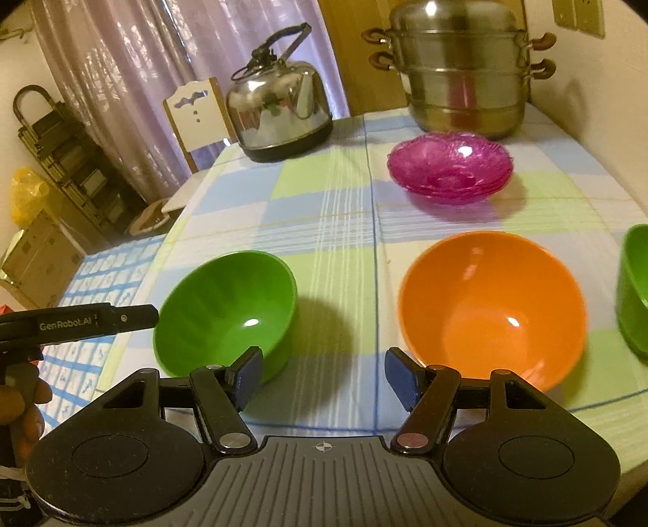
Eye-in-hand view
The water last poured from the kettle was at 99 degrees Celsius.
Taking depth into account, what's the distance between the spot at (155, 213) and the steel kettle at pixel (280, 109)? (in inches) Return JSON.
Answer:
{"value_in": 69.9}
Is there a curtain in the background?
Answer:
Yes, there is a shiny curtain in the background.
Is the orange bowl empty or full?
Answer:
The orange bowl is empty.
What's the z-distance of the spot at (126, 363) from the camera? (in inches) Return JSON.
Answer:
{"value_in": 14.1}
How far does the orange bowl at pixel (491, 303) sit from the steel steamer pot at pixel (461, 68)? (in inches) Return JSON.
Answer:
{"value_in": 16.1}
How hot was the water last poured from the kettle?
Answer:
99 degrees Celsius
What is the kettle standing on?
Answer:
It is standing on a table covered with a checked tablecloth.
I want to know how far the spot at (78, 206) is from the camera. (in inches) Return JSON.
Answer:
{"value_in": 61.2}
